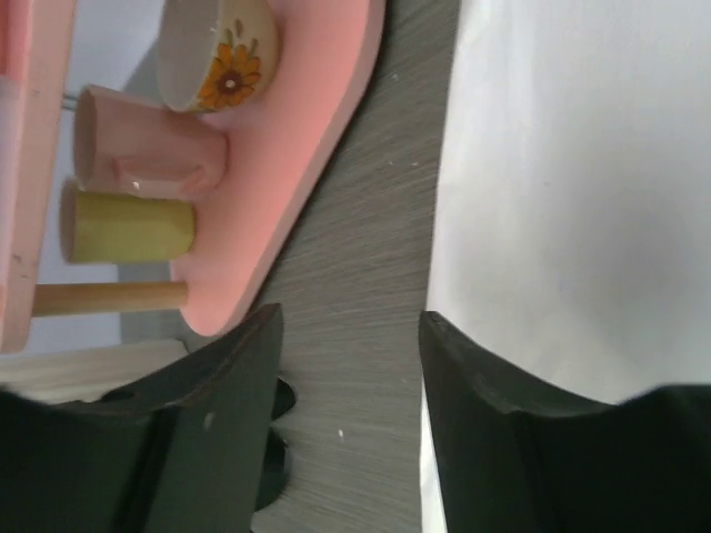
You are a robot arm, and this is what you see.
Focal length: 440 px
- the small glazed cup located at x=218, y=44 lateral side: left
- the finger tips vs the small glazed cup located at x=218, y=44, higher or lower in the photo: lower
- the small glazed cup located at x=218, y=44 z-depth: 27.7 cm
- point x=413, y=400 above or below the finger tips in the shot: below
